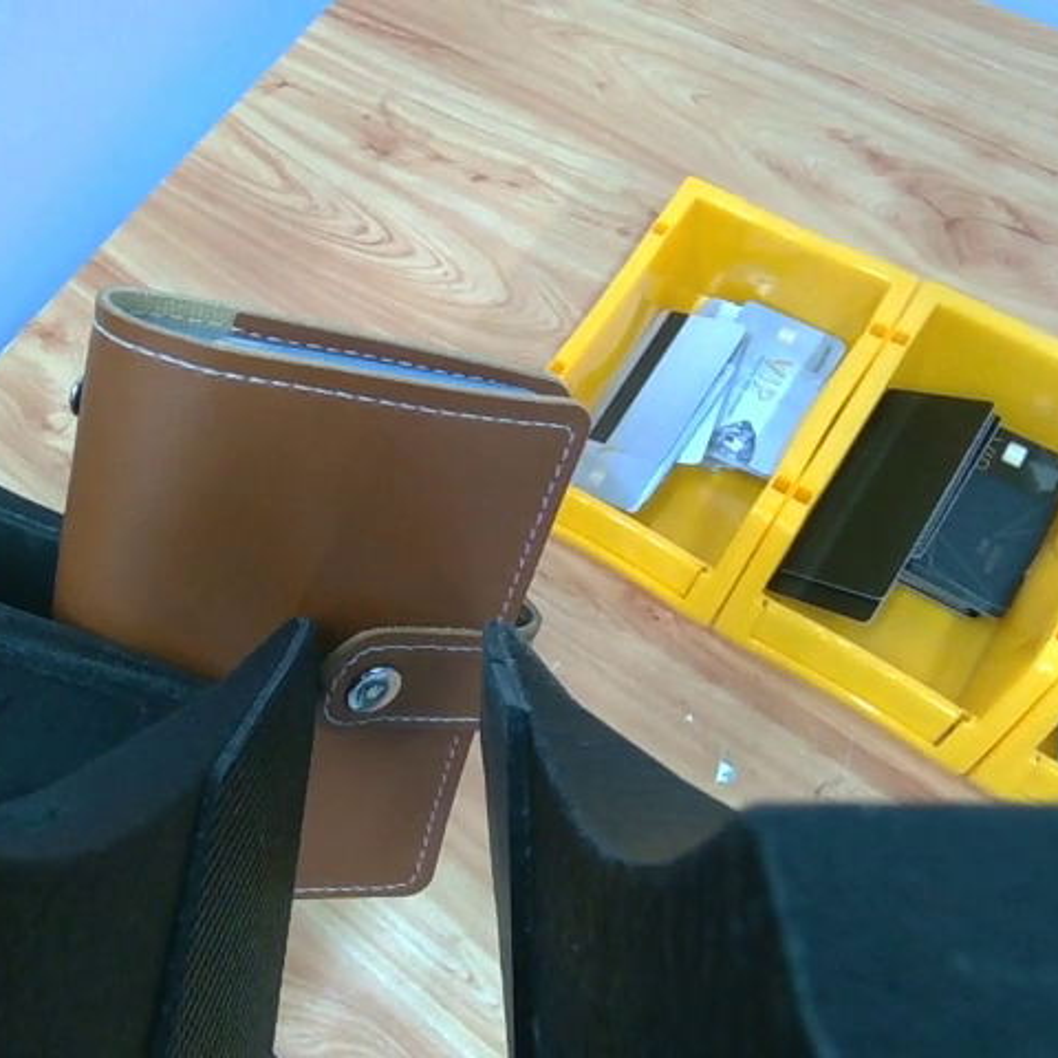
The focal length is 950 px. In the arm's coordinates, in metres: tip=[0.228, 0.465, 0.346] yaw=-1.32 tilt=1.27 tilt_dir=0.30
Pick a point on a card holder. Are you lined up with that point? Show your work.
Card holder: pixel (320, 472)
Where the gripper would land if lowered straight down: (402, 650)
Error right in the image: about -0.007 m
Error up in the image: about 0.018 m
Image right, in the arm's axes = (cos(yaw), sin(yaw)) = (cos(-1.32), sin(-1.32)) = (0.248, -0.969)
Image up, in the arm's axes = (-sin(yaw), cos(yaw)) = (0.969, 0.248)
Move = error right * image right + error up * image up = -0.007 * (0.248, -0.969) + 0.018 * (0.969, 0.248) = (0.016, 0.011) m
New position = tip + move = (0.228, 0.465) + (0.016, 0.011) = (0.244, 0.476) m
Length of the move = sqrt(0.016^2 + 0.011^2) = 0.019 m
Lined up (within 0.02 m)? 0.019 < 0.02, so yes
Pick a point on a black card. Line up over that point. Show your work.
Black card: pixel (924, 435)
Where the gripper would land if lowered straight down: (402, 650)
Error right in the image: about 0.194 m
Error up in the image: about 0.174 m
Image right, in the arm's axes = (cos(yaw), sin(yaw)) = (cos(-1.32), sin(-1.32)) = (0.248, -0.969)
Image up, in the arm's axes = (-sin(yaw), cos(yaw)) = (0.969, 0.248)
Move = error right * image right + error up * image up = 0.194 * (0.248, -0.969) + 0.174 * (0.969, 0.248) = (0.217, -0.145) m
New position = tip + move = (0.228, 0.465) + (0.217, -0.145) = (0.445, 0.320) m
Length of the move = sqrt(0.217^2 + (-0.145)^2) = 0.261 m
Lined up to begin with (within 0.02 m)? 0.261 >= 0.02, so no
